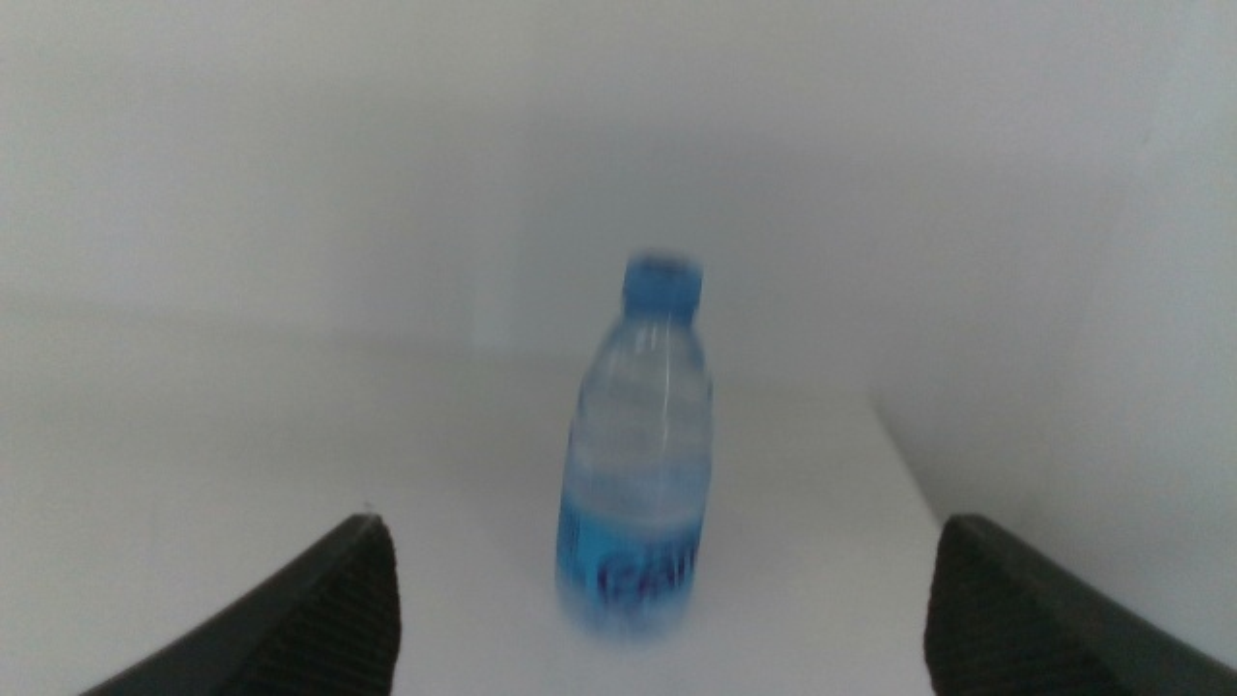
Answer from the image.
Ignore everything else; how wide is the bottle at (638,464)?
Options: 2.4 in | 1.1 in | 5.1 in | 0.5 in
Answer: 2.4 in
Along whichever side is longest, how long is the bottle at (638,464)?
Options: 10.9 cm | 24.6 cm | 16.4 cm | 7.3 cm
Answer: 16.4 cm
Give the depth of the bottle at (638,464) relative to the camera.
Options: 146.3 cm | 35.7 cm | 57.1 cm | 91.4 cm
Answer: 35.7 cm
